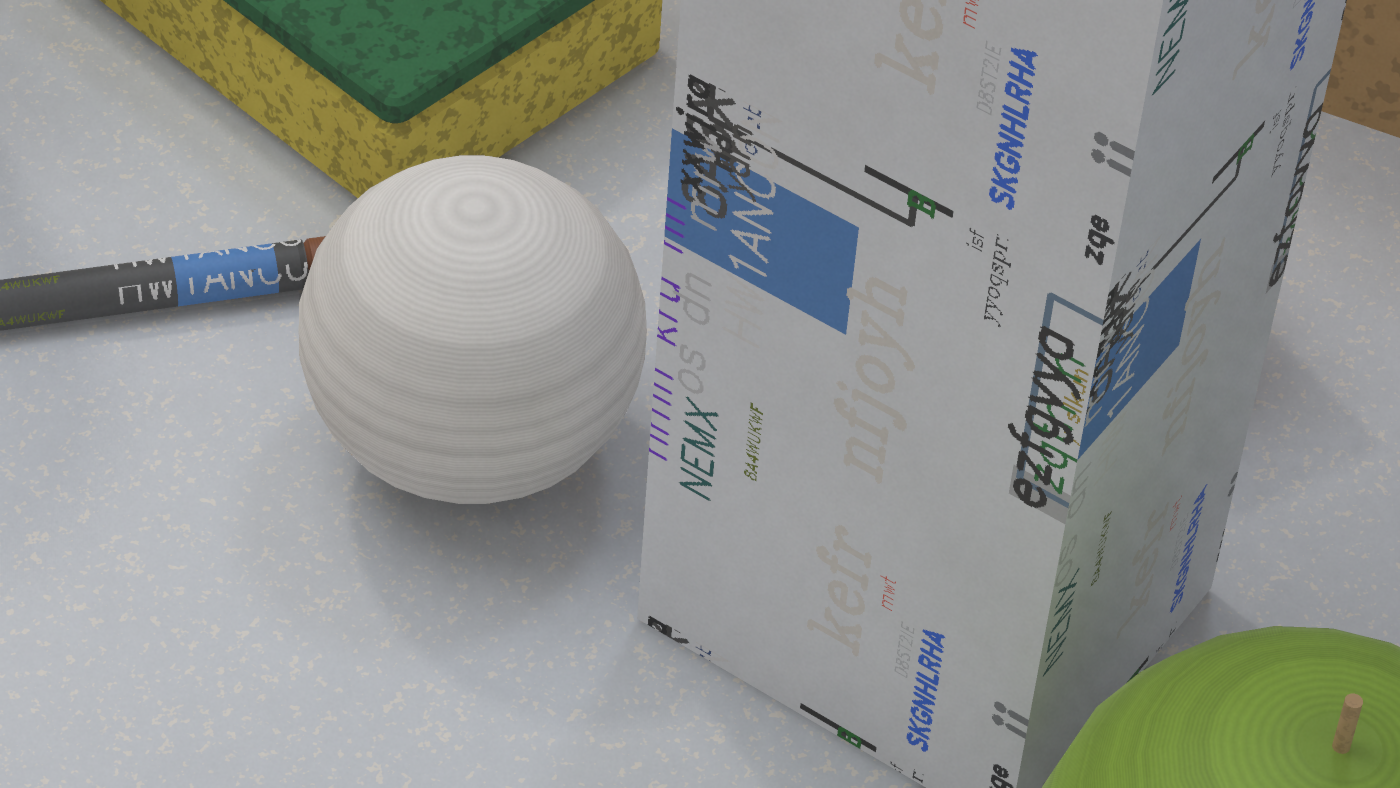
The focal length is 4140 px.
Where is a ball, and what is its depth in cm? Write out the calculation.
Pixel: (472, 330)
Opposite edges: (473, 156), (473, 503)
Apparent size = 503 - 156 = 347 px
True size ≈ 5.6 cm
Distance = focal length × true size / apparent size = 4140 × 5.6 / 347 = 66.8 cm
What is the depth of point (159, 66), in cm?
75.4
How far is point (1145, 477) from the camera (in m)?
0.616
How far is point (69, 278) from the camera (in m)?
0.705
